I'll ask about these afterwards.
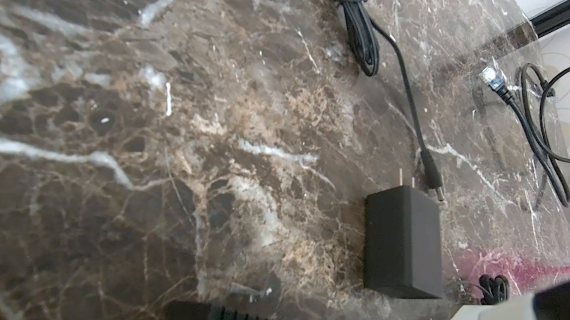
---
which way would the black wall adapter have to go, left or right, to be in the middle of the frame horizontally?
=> left
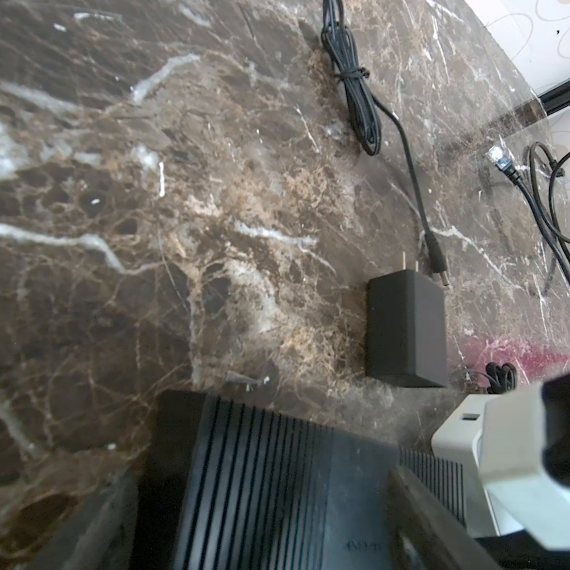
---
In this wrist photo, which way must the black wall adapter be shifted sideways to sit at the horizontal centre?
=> left
